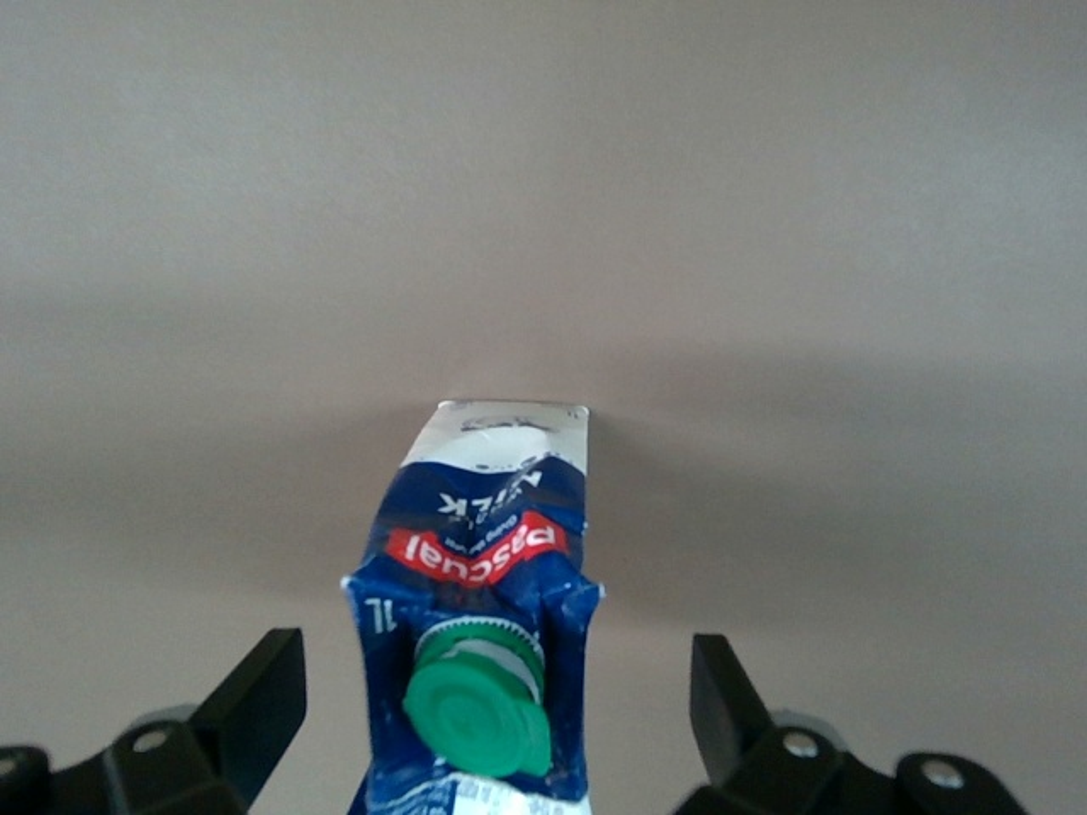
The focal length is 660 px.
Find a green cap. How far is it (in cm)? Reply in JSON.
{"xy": [473, 703], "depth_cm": 14.1}
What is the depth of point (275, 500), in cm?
34.4
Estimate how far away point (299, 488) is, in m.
0.342
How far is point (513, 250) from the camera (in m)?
0.311
